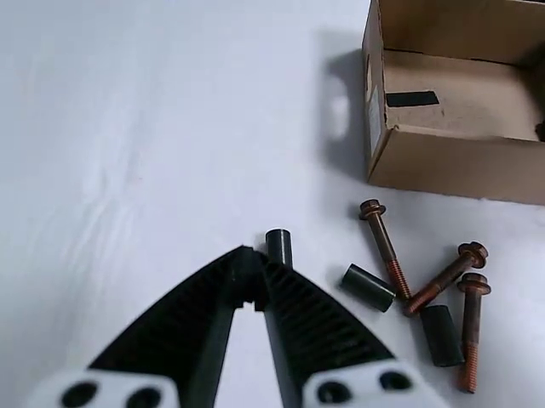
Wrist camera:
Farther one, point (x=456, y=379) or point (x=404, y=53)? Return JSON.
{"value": "point (x=404, y=53)"}

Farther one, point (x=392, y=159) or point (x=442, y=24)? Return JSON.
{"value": "point (x=442, y=24)"}

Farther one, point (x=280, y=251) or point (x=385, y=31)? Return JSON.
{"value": "point (x=385, y=31)"}

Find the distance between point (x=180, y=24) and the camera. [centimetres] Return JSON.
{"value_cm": 43.8}

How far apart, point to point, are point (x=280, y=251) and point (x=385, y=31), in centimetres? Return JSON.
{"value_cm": 27.7}

